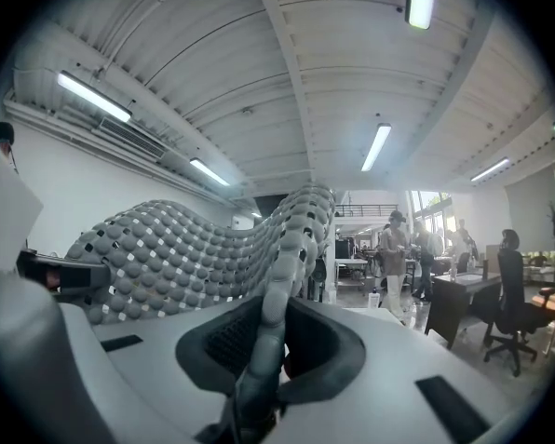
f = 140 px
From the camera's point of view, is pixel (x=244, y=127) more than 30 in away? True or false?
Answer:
True.
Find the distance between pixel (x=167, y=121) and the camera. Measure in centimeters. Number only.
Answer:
141.0
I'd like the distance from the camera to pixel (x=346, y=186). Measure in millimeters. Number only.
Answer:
3501
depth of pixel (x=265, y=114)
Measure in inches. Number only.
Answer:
67.2
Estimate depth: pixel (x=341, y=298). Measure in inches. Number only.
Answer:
101.6
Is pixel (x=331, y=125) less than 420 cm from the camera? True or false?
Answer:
True.
